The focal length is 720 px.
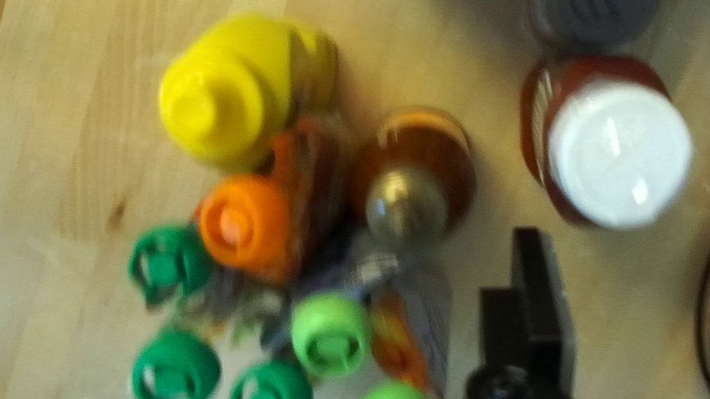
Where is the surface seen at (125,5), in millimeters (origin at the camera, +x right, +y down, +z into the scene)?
(-123, -106, 424)

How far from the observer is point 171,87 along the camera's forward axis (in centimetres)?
28.2

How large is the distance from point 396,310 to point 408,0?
17.5 centimetres

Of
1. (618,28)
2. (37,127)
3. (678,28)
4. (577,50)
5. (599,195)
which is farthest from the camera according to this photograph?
(37,127)

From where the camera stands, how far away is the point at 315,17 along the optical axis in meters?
0.411

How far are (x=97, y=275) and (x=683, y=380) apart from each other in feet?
1.210

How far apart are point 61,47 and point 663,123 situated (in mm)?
332

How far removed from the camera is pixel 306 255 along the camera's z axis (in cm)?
34.2

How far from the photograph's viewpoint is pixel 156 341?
0.292 metres

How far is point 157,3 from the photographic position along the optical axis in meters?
0.422

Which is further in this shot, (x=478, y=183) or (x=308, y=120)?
(x=478, y=183)

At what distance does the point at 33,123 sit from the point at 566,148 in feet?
1.045

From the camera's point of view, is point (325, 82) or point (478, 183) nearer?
point (325, 82)

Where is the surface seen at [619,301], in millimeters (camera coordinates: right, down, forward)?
(162, 62, 419)

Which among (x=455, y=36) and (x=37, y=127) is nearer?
(x=455, y=36)

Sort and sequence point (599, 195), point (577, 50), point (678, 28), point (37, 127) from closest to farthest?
point (599, 195), point (577, 50), point (678, 28), point (37, 127)

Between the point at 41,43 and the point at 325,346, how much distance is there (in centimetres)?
26.1

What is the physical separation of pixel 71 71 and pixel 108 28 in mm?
33

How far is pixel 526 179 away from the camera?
41.2cm

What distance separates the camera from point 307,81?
0.347 metres

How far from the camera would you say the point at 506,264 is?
1.394 feet

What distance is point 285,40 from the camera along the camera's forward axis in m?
0.320

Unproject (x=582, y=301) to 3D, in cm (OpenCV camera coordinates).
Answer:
(14.0, 6.2, 42.3)
